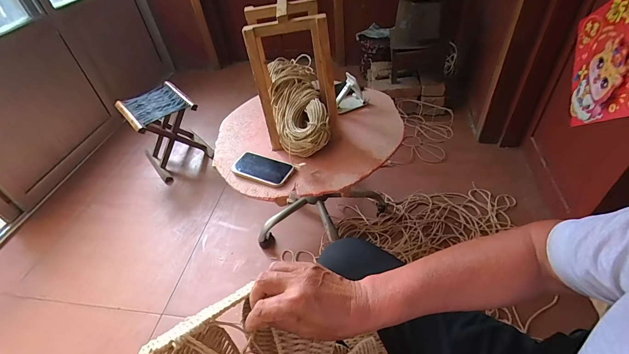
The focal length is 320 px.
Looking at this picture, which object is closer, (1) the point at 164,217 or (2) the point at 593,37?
(2) the point at 593,37

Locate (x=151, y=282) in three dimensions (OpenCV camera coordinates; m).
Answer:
(-0.539, 0.350, 1.052)

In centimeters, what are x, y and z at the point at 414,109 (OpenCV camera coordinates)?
(48.7, -32.8, 154.6)

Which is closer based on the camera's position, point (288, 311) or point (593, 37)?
point (288, 311)

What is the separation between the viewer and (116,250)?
1.110m

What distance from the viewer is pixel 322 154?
0.844 meters

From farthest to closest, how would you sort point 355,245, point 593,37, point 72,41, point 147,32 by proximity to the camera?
1. point 147,32
2. point 72,41
3. point 593,37
4. point 355,245

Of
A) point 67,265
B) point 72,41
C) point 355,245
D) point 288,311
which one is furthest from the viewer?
point 72,41

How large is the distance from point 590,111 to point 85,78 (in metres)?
2.046

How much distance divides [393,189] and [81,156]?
58.53 inches

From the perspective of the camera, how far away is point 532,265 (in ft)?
1.211

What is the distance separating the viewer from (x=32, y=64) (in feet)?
4.348

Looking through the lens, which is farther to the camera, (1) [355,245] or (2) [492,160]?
(2) [492,160]

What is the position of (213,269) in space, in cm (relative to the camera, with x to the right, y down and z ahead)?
(-34.7, 31.6, 108.6)

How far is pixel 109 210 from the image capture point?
4.275ft

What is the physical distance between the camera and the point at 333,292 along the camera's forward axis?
0.371 metres

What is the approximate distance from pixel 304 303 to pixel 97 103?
174.6cm

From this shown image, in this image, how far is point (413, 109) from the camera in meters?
1.547

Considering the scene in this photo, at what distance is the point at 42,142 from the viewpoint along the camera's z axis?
1.365m

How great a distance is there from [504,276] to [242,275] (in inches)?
33.59

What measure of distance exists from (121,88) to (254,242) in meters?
1.287

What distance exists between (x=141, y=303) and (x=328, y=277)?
87.4cm

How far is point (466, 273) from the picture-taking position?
15.09 inches
